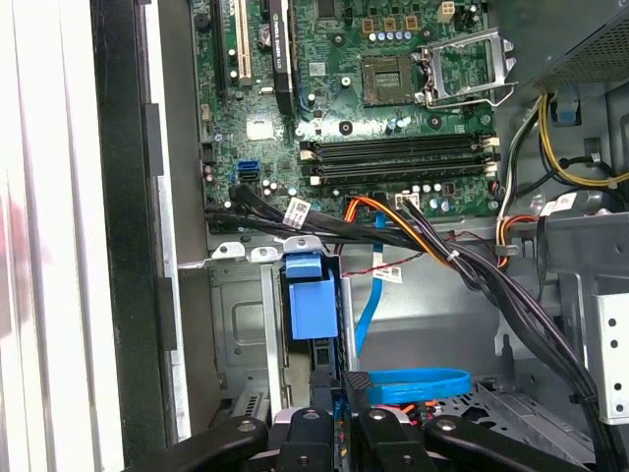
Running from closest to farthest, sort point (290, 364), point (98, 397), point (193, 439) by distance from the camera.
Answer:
point (193, 439)
point (290, 364)
point (98, 397)

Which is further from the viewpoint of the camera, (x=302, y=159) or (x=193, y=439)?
(x=302, y=159)

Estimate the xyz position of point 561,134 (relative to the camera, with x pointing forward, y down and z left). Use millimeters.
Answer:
(335, -92, -217)

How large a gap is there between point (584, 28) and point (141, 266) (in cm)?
27.8

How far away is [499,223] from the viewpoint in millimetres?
312

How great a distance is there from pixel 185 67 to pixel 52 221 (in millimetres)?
178

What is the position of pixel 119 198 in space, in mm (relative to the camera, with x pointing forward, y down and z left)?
(162, -18, 81)

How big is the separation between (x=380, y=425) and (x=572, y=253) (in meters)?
0.196

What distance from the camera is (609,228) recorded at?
8.25 inches

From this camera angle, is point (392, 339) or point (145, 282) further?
point (392, 339)

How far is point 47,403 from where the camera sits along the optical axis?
33.2 cm

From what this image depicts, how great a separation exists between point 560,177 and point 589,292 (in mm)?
106

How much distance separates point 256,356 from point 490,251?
21.7cm

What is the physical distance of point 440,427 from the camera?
0.106 m

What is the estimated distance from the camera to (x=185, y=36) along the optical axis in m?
0.298

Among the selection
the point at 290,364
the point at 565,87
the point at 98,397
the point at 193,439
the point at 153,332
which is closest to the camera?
the point at 193,439

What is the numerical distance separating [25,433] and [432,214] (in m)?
0.393

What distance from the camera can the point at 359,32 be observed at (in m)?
0.324

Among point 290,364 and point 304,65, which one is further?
point 304,65

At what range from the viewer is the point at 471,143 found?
31.6cm

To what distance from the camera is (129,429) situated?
161mm

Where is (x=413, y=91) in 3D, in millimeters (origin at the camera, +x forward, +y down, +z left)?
(323, -123, -84)

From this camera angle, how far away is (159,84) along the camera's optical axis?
0.170 meters
